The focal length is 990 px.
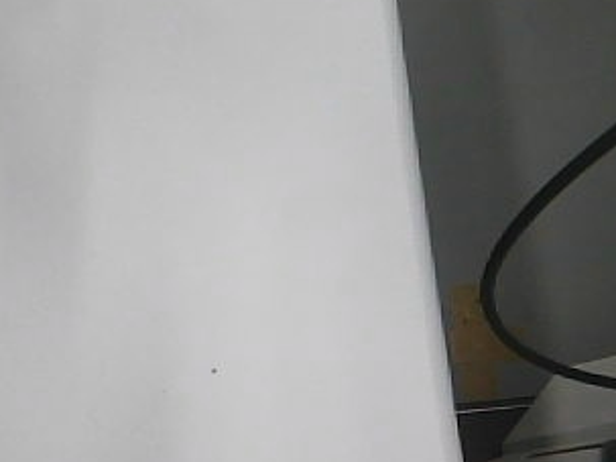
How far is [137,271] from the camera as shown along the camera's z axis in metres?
0.349

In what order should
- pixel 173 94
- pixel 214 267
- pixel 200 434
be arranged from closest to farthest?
pixel 200 434 < pixel 214 267 < pixel 173 94

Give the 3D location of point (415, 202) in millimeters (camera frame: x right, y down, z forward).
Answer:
(40, -10, 371)

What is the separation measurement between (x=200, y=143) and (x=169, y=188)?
0.071 feet

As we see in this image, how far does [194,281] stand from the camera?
1.149 ft

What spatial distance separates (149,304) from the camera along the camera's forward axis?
0.345m

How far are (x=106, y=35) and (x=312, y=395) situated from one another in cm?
16.0

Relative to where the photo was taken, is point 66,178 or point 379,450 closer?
point 379,450

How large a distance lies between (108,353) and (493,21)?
106.2 cm

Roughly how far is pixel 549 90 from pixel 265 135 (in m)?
0.964

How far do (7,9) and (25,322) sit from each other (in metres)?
0.127

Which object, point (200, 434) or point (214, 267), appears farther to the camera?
point (214, 267)

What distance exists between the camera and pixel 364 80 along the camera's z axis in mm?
390

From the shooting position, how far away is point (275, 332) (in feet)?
1.136

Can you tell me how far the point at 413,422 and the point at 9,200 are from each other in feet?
0.533

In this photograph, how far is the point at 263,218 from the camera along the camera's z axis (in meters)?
0.363

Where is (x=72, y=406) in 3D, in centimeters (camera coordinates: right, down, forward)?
(-7.9, 5.8, 32.8)

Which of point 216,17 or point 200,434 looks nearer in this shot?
point 200,434

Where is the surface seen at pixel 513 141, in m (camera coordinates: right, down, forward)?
(0.252, -0.109, 1.242)

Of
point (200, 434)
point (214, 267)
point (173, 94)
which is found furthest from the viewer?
point (173, 94)

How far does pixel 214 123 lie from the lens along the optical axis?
376 mm

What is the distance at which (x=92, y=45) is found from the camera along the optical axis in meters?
0.383

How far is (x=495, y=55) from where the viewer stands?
1286mm
